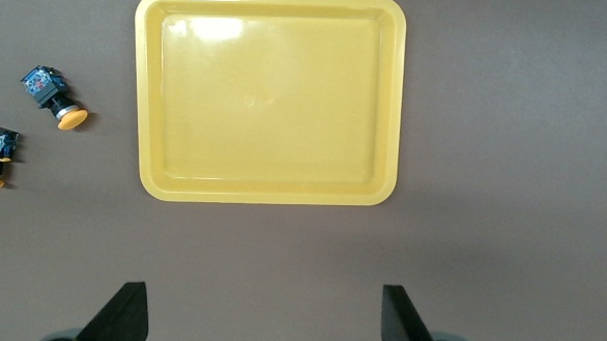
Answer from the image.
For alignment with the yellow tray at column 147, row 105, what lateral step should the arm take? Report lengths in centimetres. left 17.2 centimetres
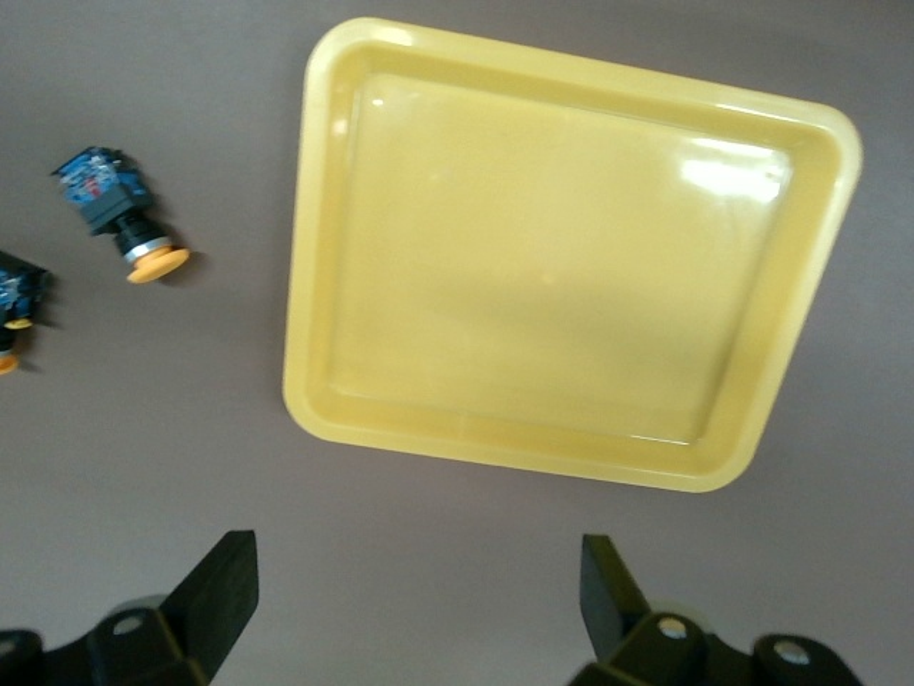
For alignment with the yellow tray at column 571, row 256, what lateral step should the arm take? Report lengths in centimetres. right 8.8 centimetres
